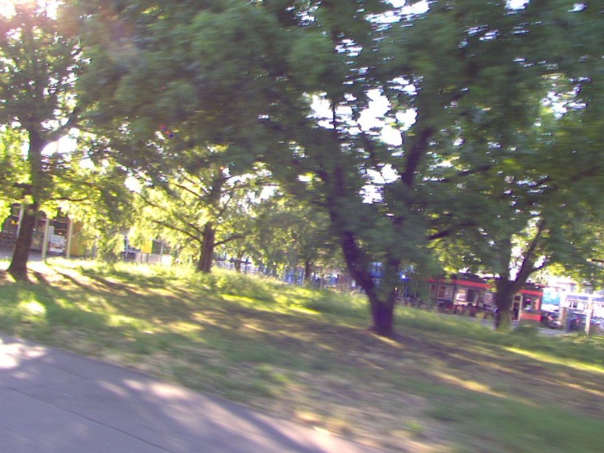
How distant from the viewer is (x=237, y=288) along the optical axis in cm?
1954

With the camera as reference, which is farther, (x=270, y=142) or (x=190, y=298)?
(x=190, y=298)

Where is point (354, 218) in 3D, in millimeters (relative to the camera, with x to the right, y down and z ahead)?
(953, -133, 10077)

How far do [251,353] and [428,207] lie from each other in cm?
460

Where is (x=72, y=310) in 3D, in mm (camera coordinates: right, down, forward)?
(-4132, 1464, 9898)

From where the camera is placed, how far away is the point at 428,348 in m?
11.3

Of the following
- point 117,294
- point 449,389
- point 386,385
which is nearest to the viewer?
point 386,385

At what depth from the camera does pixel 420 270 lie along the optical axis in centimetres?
890

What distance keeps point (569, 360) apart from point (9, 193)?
17.5m

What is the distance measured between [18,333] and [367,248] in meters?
5.60

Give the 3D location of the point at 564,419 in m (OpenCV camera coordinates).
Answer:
(3.08, 2.18, 6.28)

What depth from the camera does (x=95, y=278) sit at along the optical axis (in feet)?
66.2

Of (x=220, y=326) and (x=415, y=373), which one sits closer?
(x=415, y=373)

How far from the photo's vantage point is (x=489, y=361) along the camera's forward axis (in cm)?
1040

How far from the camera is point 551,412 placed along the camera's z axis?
6143 mm

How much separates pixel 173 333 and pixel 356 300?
1227 cm

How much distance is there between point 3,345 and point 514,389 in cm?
705

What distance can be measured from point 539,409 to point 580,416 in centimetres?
49

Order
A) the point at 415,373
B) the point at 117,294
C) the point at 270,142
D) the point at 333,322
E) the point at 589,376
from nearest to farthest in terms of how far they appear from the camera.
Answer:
the point at 415,373
the point at 270,142
the point at 589,376
the point at 333,322
the point at 117,294

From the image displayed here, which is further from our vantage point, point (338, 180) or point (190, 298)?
point (190, 298)

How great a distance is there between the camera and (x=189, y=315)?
1237 centimetres

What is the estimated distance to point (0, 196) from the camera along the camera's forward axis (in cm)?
1907

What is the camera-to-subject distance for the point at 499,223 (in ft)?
31.0
